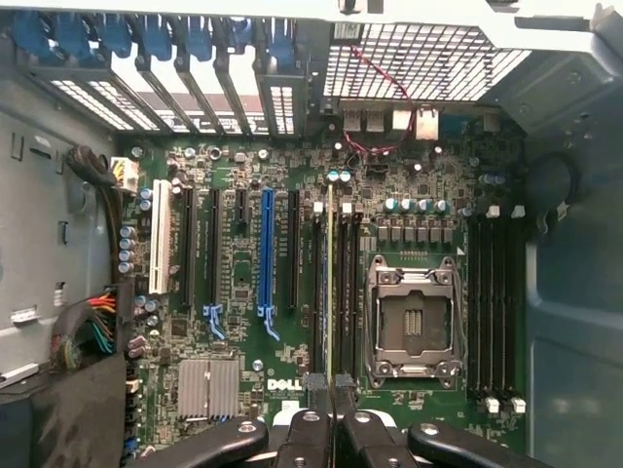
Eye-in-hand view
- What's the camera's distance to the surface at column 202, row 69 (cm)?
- 20.2cm.
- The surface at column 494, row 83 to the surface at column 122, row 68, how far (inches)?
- 8.9in.
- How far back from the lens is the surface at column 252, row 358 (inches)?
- 11.8in.
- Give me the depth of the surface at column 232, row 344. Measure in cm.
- 29.9cm.
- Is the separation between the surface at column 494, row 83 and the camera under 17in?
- Yes.
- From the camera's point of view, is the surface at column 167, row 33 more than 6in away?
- Yes.
